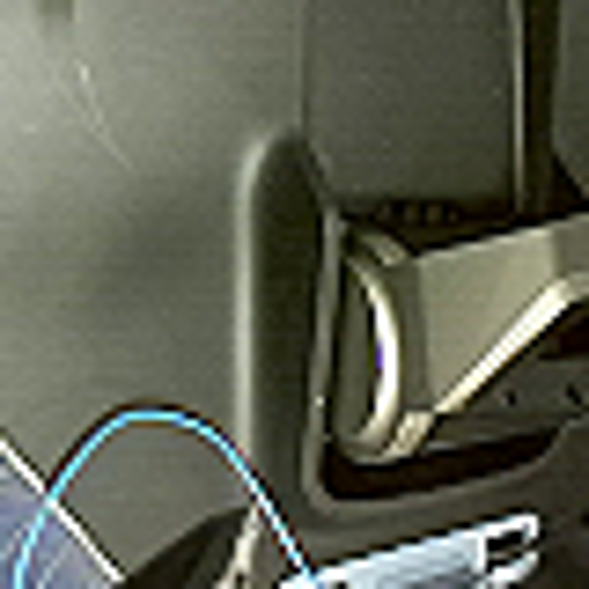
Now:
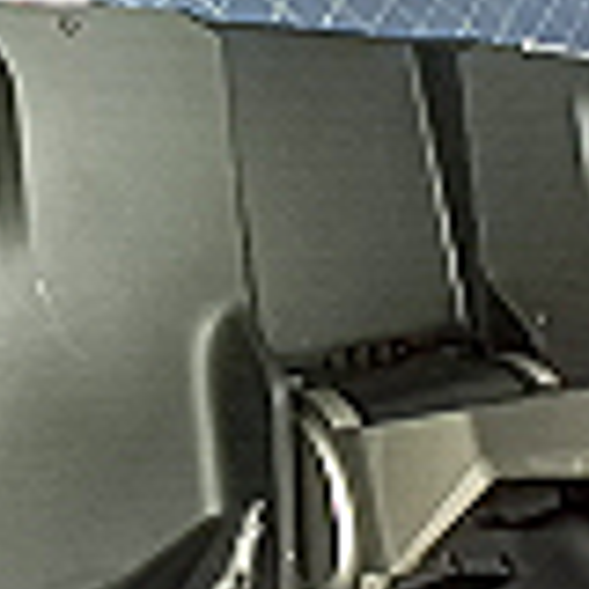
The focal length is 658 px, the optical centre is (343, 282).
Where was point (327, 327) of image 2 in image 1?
[378, 174]
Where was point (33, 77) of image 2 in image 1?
out of view
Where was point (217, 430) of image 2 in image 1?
[256, 261]
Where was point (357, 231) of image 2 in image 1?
[424, 76]
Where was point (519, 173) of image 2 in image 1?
out of view
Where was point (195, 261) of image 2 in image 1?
[253, 72]
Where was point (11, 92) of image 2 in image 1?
out of view
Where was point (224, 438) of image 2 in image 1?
[264, 270]
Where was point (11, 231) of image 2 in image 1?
out of view
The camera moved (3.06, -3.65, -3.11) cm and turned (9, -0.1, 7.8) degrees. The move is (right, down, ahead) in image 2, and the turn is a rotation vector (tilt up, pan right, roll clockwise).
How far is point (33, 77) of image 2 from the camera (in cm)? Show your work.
In image 1: out of view, so can't triangulate
Depth by eye ≈ 36.5 cm
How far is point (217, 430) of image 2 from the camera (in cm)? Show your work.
In image 1: (256, 261)
Lens distortion: small
Corrected for the turn = (256, 261) rotated by (-9, 0.1, -7.8) degrees = (261, 377)
Parallax in y = 377 - 430 = -53 px
Pixels from centre = 377 - 282 = 95 px
Depth = (focal length * move down - pixels from centre * move ahead) / parallax = (658 * (-3.65) - 95 * (-3.11)) / (-53) = (-2401.7 - (-295.45)) / (-53) = -2106.25 / (-53) = 39.7 cm
